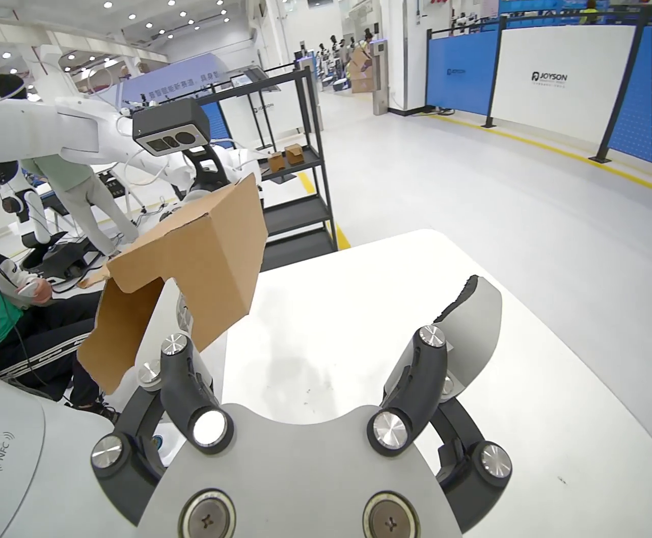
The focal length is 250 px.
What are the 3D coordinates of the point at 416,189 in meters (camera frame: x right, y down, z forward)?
(1.008, -0.720, 2.173)

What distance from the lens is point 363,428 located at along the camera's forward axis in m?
0.06

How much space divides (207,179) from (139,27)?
6648 millimetres

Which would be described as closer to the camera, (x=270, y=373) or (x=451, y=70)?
(x=270, y=373)

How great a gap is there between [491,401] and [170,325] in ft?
1.48

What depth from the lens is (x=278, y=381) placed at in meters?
0.45

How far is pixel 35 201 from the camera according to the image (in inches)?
71.59

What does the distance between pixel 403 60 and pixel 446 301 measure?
4.38 meters

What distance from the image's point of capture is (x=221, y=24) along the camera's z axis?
4.43 metres

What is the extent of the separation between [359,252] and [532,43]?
336.2 cm

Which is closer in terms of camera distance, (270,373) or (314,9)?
(270,373)

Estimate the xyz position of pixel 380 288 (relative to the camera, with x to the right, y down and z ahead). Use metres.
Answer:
(0.167, 0.046, 0.554)

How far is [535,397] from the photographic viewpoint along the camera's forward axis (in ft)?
1.09

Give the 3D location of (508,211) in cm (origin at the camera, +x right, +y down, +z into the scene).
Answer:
(148.6, -41.8, 167.9)

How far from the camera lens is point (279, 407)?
0.42 m

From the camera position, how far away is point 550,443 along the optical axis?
0.948 feet

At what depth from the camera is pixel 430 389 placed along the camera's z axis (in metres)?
0.07

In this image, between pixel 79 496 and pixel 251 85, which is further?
pixel 251 85

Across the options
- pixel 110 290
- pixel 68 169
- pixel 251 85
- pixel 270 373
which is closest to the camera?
pixel 110 290

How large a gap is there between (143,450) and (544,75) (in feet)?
12.20

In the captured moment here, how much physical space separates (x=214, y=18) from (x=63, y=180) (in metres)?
4.85

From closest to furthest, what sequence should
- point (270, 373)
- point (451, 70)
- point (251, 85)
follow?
point (270, 373), point (251, 85), point (451, 70)

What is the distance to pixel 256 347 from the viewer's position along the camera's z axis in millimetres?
518
